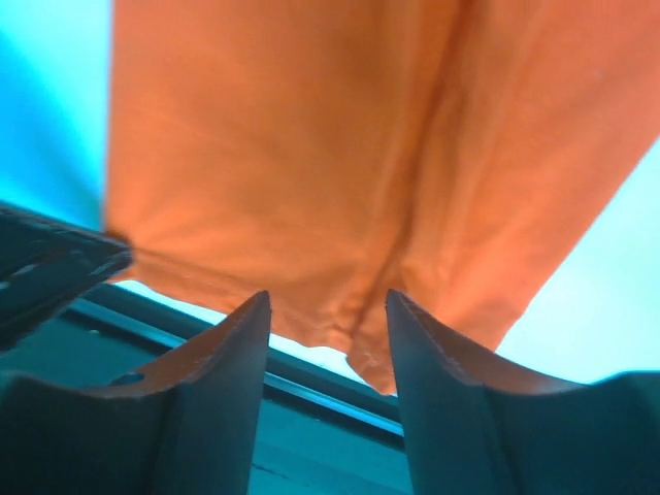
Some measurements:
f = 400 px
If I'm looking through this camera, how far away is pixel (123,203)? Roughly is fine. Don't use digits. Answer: One hundred eighty-four millimetres.
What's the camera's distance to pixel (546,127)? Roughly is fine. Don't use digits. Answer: One hundred sixty-one millimetres.
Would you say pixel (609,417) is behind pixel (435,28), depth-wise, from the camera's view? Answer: No.
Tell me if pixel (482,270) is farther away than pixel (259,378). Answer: Yes.
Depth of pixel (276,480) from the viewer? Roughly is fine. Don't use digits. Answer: Two hundred fifty-nine millimetres.
